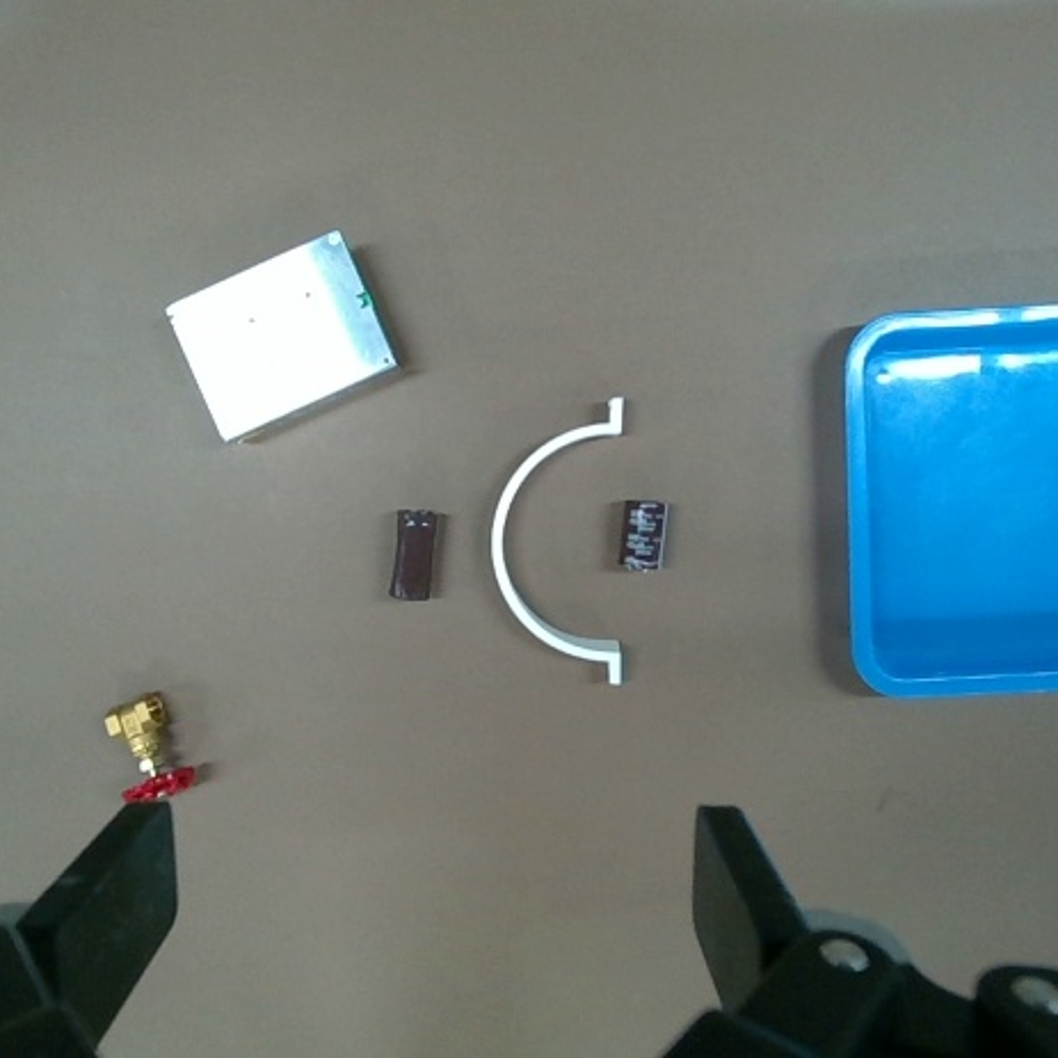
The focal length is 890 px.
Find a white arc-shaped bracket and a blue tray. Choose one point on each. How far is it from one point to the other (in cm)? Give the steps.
White arc-shaped bracket: pixel (586, 647), depth ~ 62.1 cm
Blue tray: pixel (1034, 442), depth ~ 62.3 cm
Difference across the image ~ 35.0 cm
Depth difference = 62.3 - 62.1 = 0.2 cm
Straight-line distance = sqrt(difference across the image**2 + depth difference**2) = sqrt(35.0**2 + 0.2**2) = 35.0 cm
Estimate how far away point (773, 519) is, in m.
0.64
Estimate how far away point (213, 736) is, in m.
0.66
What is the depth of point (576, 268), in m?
0.63
